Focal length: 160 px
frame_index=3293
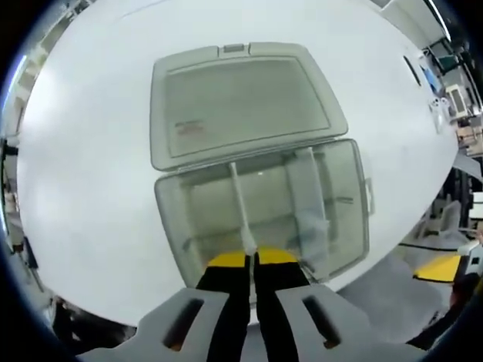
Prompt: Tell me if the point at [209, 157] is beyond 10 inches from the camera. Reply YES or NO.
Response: NO

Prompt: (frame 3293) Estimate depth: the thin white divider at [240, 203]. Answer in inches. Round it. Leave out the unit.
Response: 6

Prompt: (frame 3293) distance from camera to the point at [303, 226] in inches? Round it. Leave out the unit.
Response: 6

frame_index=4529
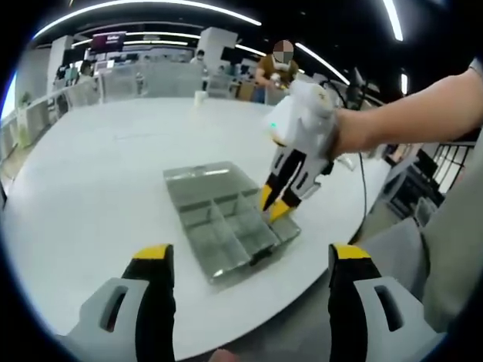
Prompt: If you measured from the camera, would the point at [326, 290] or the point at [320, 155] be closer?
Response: point at [320, 155]

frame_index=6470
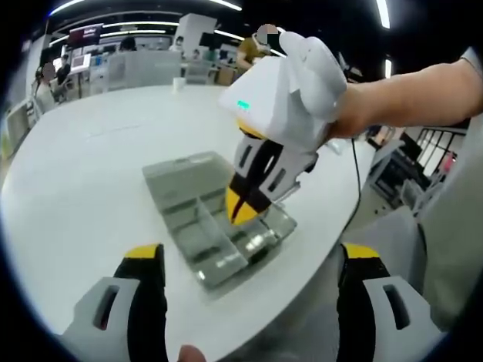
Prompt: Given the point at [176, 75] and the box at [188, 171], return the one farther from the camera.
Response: point at [176, 75]

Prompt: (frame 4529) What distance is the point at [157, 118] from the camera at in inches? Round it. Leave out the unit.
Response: 23

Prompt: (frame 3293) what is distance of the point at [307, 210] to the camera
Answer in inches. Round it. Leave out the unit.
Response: 5

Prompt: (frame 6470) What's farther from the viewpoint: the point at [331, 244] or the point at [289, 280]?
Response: point at [331, 244]

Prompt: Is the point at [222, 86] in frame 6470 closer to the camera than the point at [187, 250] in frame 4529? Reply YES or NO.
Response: NO

